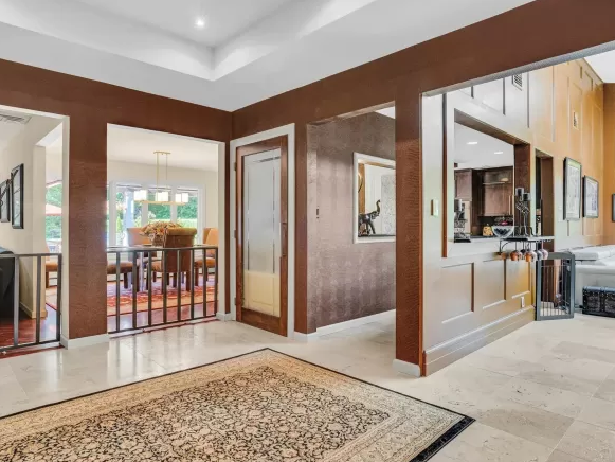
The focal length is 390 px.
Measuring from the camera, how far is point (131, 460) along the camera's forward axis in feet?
5.78

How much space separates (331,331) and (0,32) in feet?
12.6

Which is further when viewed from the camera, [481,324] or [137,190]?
[137,190]

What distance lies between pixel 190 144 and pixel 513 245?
512 cm

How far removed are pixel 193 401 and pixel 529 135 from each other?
474 cm

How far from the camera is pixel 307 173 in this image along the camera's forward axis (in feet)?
12.5

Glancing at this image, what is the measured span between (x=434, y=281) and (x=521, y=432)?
3.73 ft

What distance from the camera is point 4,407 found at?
2225 mm

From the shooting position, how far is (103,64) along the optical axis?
3.17 metres

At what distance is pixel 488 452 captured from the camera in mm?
1977

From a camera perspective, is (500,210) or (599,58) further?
(500,210)

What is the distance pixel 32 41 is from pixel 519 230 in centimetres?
520

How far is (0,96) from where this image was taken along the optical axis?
2.96m

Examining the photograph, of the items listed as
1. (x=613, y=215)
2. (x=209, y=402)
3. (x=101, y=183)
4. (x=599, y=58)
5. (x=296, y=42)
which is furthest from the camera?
(x=613, y=215)

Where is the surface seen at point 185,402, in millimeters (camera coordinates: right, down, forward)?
(-765, 1069, 2391)

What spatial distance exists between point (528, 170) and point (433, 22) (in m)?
2.89

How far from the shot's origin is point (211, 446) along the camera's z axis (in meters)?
1.91

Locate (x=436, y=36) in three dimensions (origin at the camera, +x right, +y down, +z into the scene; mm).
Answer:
(916, -1393, 2862)

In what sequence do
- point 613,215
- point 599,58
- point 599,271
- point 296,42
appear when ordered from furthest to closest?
point 613,215
point 599,58
point 599,271
point 296,42

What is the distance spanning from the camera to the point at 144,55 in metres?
3.20

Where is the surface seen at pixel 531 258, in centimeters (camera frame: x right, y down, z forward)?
(235, 28, 431)

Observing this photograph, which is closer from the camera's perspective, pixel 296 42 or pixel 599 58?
pixel 296 42

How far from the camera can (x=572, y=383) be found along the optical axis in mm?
2954
